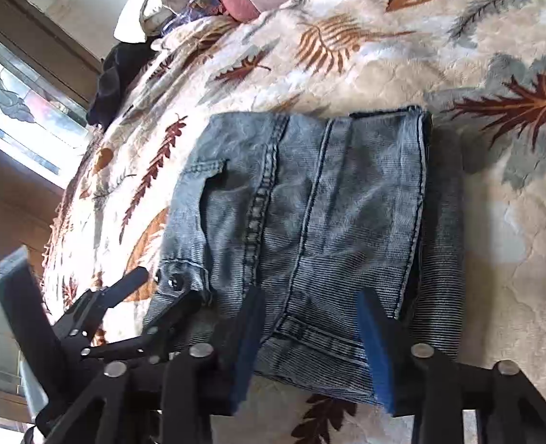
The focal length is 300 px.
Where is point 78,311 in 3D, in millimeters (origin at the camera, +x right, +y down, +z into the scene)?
(-183, 82, 221)

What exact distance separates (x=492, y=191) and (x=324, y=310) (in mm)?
133

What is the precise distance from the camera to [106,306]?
0.24 m

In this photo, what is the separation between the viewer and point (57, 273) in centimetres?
53.4

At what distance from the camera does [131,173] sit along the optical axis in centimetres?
46.4

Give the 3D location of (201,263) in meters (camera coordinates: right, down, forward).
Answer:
(-0.052, 0.030, 0.209)

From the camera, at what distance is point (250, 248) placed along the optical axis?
0.19m

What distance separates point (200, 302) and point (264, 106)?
234 mm

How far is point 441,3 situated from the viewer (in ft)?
0.81

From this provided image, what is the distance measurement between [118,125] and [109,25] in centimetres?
85.5

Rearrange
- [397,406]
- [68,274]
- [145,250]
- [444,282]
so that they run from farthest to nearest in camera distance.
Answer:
[68,274]
[145,250]
[444,282]
[397,406]

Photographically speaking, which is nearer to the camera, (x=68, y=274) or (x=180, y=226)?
(x=180, y=226)

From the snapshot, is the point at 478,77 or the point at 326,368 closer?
the point at 326,368

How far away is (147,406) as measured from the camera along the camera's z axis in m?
0.07

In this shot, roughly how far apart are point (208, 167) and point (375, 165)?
138mm

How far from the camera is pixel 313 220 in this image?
177mm

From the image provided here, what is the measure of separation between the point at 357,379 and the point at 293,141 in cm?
16.1

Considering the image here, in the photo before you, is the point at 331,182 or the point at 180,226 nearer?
the point at 331,182

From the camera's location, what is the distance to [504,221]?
14.0 centimetres

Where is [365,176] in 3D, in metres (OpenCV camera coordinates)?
(0.056, -0.028, 0.172)

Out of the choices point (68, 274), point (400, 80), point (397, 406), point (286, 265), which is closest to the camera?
point (397, 406)

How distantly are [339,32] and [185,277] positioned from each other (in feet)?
1.09

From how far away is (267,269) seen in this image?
18.3 cm
